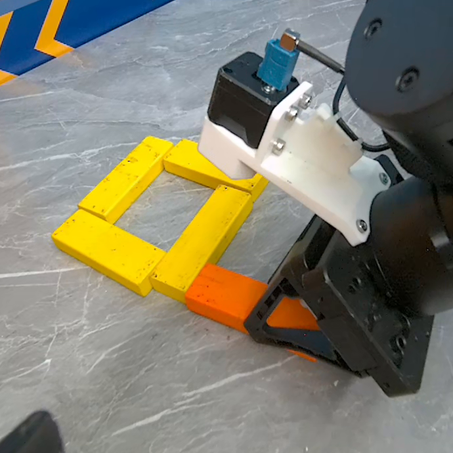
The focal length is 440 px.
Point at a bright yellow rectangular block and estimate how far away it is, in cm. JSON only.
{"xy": [212, 229], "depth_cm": 32.0}
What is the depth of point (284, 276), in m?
0.206
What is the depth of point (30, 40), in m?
0.574
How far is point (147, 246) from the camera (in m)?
0.314
